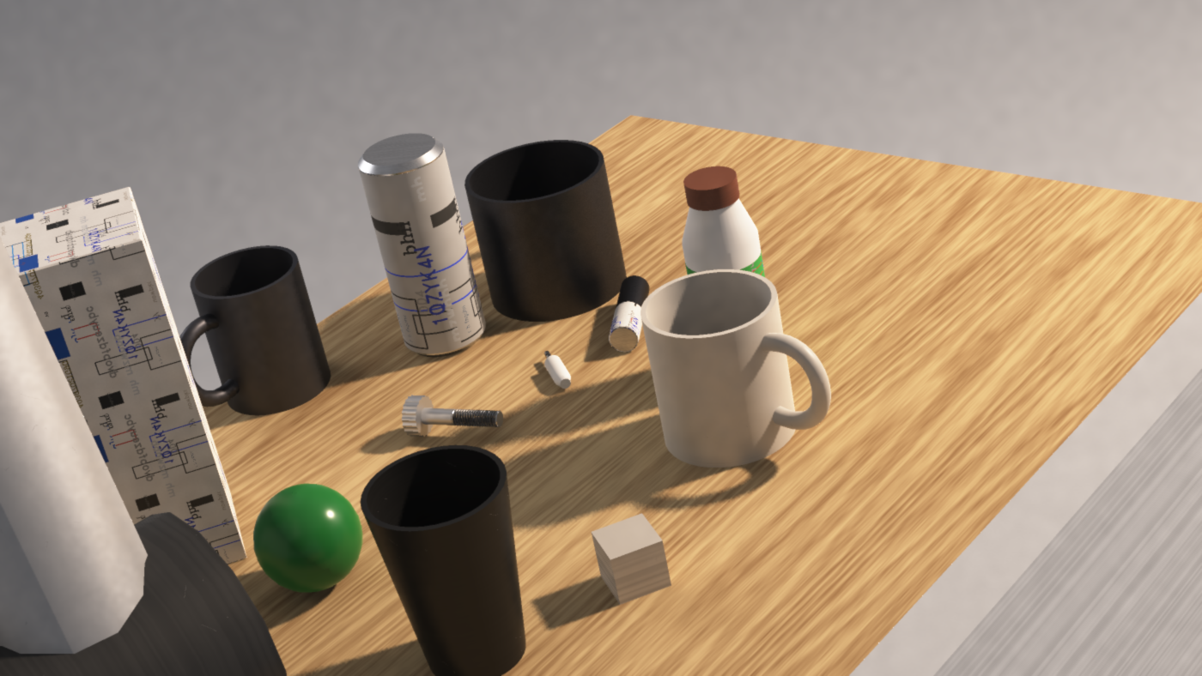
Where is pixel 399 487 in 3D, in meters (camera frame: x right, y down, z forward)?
(-0.097, 0.072, 0.926)

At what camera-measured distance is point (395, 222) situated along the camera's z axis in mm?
1165

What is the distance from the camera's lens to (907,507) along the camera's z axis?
0.988 meters

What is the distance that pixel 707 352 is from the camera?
1.014 m

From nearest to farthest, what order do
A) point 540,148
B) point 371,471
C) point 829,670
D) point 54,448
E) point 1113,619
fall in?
point 1113,619 < point 54,448 < point 829,670 < point 371,471 < point 540,148

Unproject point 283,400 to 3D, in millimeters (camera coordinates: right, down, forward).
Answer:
(-195, 38, 1186)

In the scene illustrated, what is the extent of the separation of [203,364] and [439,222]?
1.762 metres

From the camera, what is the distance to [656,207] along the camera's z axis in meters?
1.347

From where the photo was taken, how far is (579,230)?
1.206 metres

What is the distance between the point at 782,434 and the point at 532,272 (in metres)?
0.233

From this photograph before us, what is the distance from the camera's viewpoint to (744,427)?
3.405ft

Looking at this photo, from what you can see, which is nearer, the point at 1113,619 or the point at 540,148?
the point at 1113,619

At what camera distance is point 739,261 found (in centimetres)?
108.6

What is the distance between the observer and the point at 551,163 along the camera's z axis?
127.0 centimetres

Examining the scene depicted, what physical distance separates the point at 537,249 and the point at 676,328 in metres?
0.157

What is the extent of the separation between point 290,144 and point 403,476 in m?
2.703

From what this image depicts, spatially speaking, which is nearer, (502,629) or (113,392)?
(502,629)
